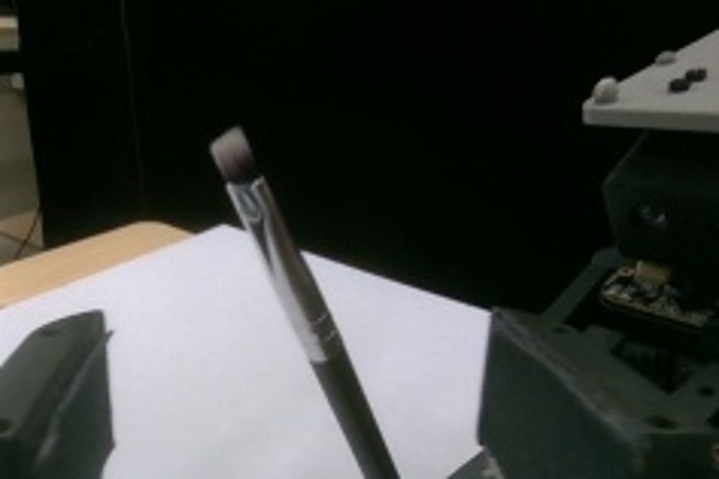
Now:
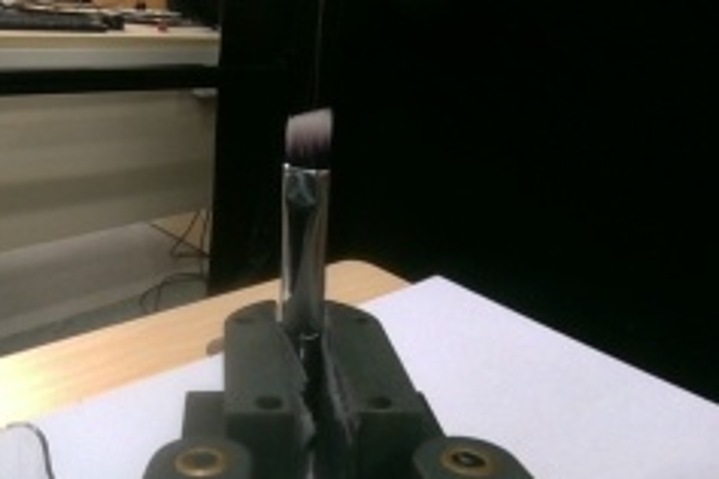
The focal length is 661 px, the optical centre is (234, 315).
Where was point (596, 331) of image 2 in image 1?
[415, 274]
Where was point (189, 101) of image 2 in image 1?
[8, 95]
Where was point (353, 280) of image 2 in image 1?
[138, 240]
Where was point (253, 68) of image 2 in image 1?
[57, 50]
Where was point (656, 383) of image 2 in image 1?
[422, 296]
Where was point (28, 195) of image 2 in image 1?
out of view
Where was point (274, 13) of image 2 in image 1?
out of view
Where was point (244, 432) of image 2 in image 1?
on the gripper
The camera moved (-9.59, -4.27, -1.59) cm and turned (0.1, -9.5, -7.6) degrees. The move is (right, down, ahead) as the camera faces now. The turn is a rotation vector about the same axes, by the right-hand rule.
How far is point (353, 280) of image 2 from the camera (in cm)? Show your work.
Match in image 1: (138, 240)
Lens distortion: small
Without the rotation = (138, 240) rotated by (-0.1, 9.5, 7.6) degrees = (259, 237)
Disparity in x = 259 − 353 = -94 px
Pixels from centre = 259 − 234 = 25 px
Depth = (focal length × move right − pixels from centre × move ahead) ÷ disparity = (661 × (-9.59) − 25 × (-1.59)) ÷ (-94) = (-6338.99 − (-39.75)) ÷ (-94) = -6299.24 ÷ (-94) = 67.0 cm
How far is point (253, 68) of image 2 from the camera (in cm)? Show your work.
Match in image 1: (57, 50)
Lens distortion: small
Without the rotation = (57, 50) rotated by (-0.1, 9.5, 7.6) degrees = (205, 45)
Disparity in x = 205 − 253 = -48 px
Pixels from centre = 205 − 234 = -29 px
Depth = (focal length × move right − pixels from centre × move ahead) ÷ disparity = (661 × (-9.59) − (-29) × (-1.59)) ÷ (-48) = (-6338.99 − 46.11) ÷ (-48) = -6385.1 ÷ (-48) = 133.0 cm
